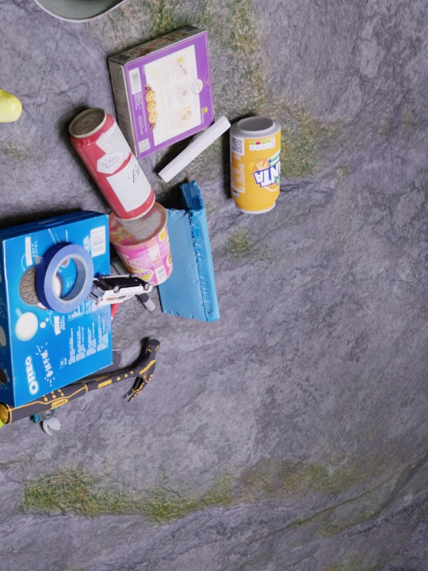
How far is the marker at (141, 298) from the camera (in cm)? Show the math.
Edge pixels: (111, 261), (155, 311)
Actual span across the line of sight ≈ 10.8 cm
Span in pixels = √((155 − 111)² + (311 − 261)²) = 67 px
Focal length ≈ 730 px
Depth = focal length × actual span / span in pixels = 730 × 10.8 / 67 = 117.7 cm
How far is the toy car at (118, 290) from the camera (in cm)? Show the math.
Edge pixels: (91, 288), (152, 289)
Actual span across the line of sight ≈ 8.8 cm
Span in pixels = √((152 − 91)² + (289 − 288)²) = 61 px
Depth = focal length × actual span / span in pixels = 730 × 8.8 / 61 = 105.3 cm
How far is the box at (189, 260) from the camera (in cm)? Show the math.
Edge pixels: (182, 182), (202, 321)
Actual span across the line of sight ≈ 22.8 cm
Span in pixels = √((202 − 182)² + (321 − 182)²) = 140 px
Depth = focal length × actual span / span in pixels = 730 × 22.8 / 140 = 118.9 cm
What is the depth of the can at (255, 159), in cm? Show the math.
Edge pixels: (255, 116), (255, 213)
Actual span across the line of sight ≈ 15.8 cm
Span in pixels = 213 − 116 = 97 px
Depth = focal length × actual span / span in pixels = 730 × 15.8 / 97 = 118.9 cm
